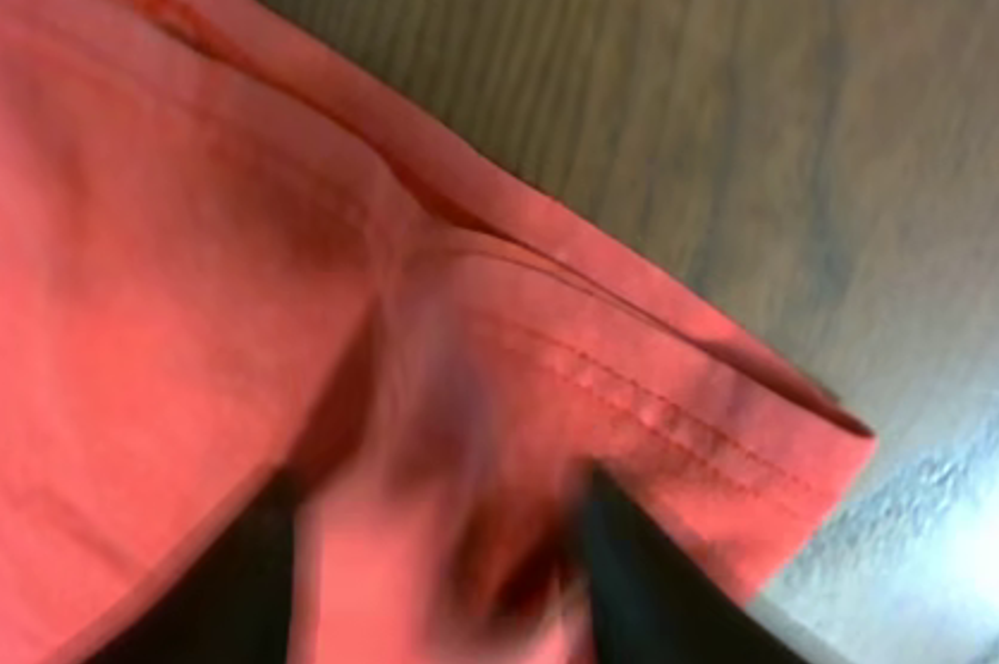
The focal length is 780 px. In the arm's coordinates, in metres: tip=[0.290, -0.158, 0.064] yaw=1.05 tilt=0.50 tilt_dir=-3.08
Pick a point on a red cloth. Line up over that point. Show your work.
Red cloth: at (92, 199)
Going straight down, the gripper lands at: (534, 396)
Error right in the image ≈ -0.113 m
Error up in the image ≈ 0.042 m
Image right, in the arm's axes = (cos(yaw), sin(yaw)) = (cos(1.05), sin(1.05)) = (0.498, 0.867)
Image up, in the arm's axes = (-sin(yaw), cos(yaw)) = (-0.867, 0.498)
Move = error right × image right + error up × image up = -0.113 × (0.498, 0.867) + 0.042 × (-0.867, 0.498) = (-0.093, -0.077) m
Goal = tip + move = (0.290, -0.158) + (-0.093, -0.077) = (0.197, -0.235) m
Distance to move = √((-0.093)² + (-0.077)²) = 0.121 m
Lined up before the move (within 0.02 m)? 0.121 ≥ 0.02, so no
